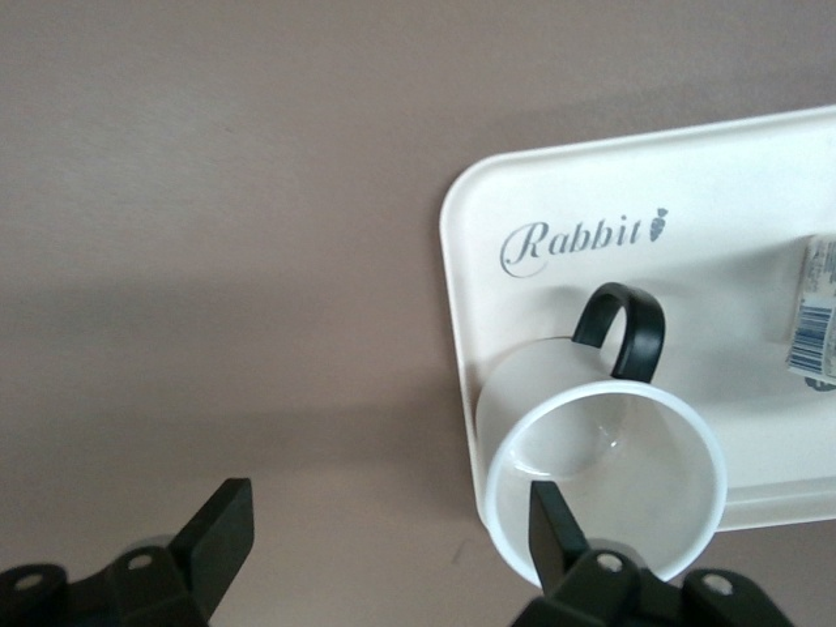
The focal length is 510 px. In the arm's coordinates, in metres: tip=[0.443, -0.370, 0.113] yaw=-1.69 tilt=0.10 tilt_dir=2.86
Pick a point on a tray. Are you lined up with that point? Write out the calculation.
Tray: pixel (700, 216)
Where the gripper would land: (407, 389)
Error right in the image ≈ 0.153 m
Error up in the image ≈ 0.093 m
Image right, in the arm's axes = (cos(yaw), sin(yaw)) = (cos(-1.69), sin(-1.69)) = (-0.119, -0.993)
Image up, in the arm's axes = (-sin(yaw), cos(yaw)) = (0.993, -0.119)
Move = error right · image right + error up · image up = 0.153 · (-0.119, -0.993) + 0.093 · (0.993, -0.119) = (0.074, -0.163) m
Target = tip + move = (0.443, -0.370) + (0.074, -0.163) = (0.517, -0.533) m
Length of the move = √(0.074² + (-0.163)²) = 0.179 m
Lined up (within 0.02 m)? 0.179 ≥ 0.02, so no
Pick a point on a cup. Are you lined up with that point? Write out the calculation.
Cup: pixel (628, 451)
Where the gripper would land: (407, 389)
Error right in the image ≈ 0.120 m
Error up in the image ≈ -0.033 m
Image right, in the arm's axes = (cos(yaw), sin(yaw)) = (cos(-1.69), sin(-1.69)) = (-0.119, -0.993)
Image up, in the arm's axes = (-sin(yaw), cos(yaw)) = (0.993, -0.119)
Move = error right · image right + error up · image up = 0.120 · (-0.119, -0.993) + (-0.033) · (0.993, -0.119) = (-0.047, -0.115) m
Target = tip + move = (0.443, -0.370) + (-0.047, -0.115) = (0.396, -0.485) m
Length of the move = √((-0.047)² + (-0.115)²) = 0.124 m
Lined up (within 0.02 m)? 0.124 ≥ 0.02, so no
